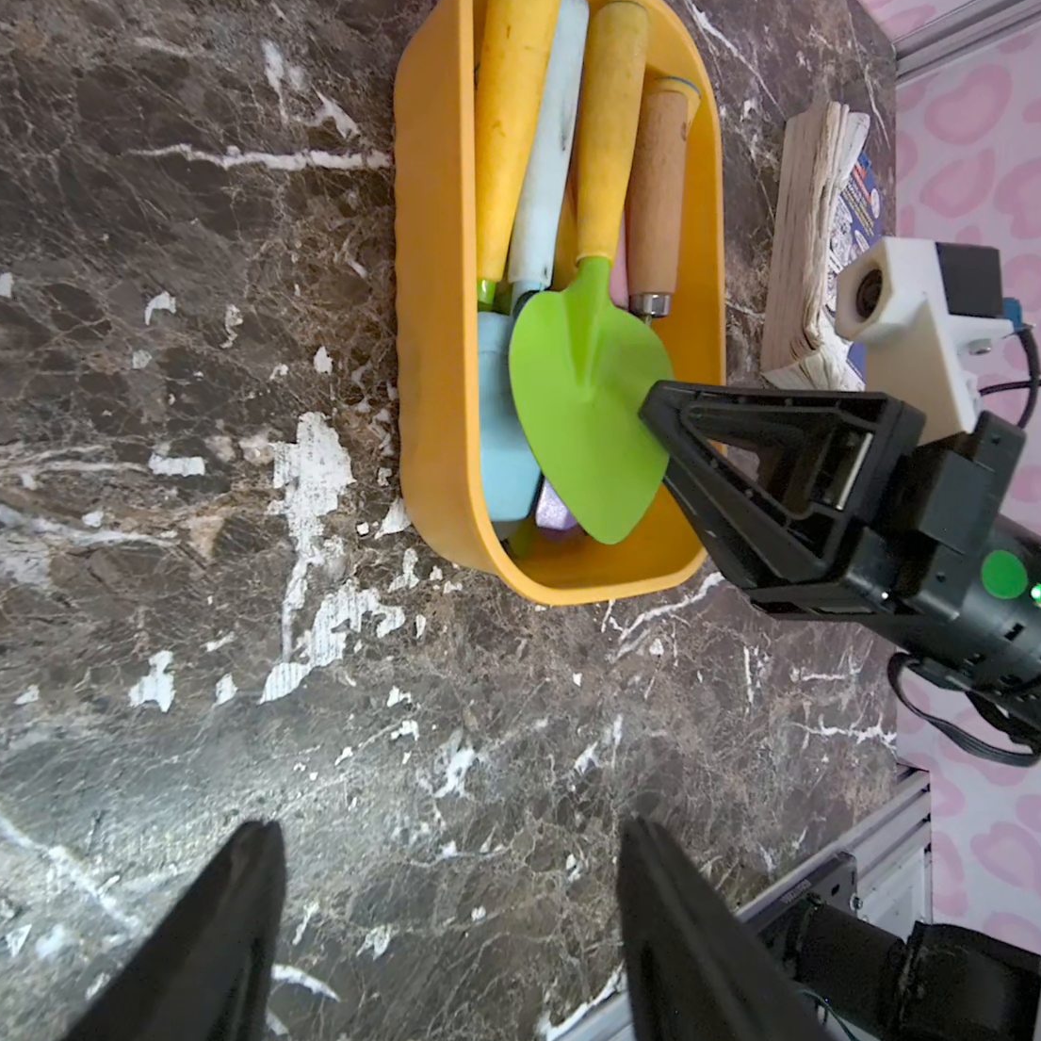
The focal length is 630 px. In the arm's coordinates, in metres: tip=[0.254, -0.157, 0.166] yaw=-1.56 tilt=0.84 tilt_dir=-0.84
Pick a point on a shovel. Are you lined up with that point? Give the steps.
Shovel: pixel (587, 359)
Going straight down, the gripper lands at: (157, 673)
Offset right in the image ≈ 0.142 m
Offset up in the image ≈ 0.108 m
Image right, in the arm's axes = (cos(yaw), sin(yaw)) = (cos(-1.56), sin(-1.56)) = (0.011, -1.000)
Image up, in the arm's axes = (-sin(yaw), cos(yaw)) = (1.000, 0.011)
Move = offset right × image right + offset up × image up = 0.142 × (0.011, -1.000) + 0.108 × (1.000, 0.011) = (0.110, -0.141) m
New position = tip + move = (0.254, -0.157) + (0.110, -0.141) = (0.364, -0.298) m
Distance to move = √(0.110² + (-0.141)²) = 0.179 m
Lined up (within 0.02 m)? 0.179 ≥ 0.02, so no
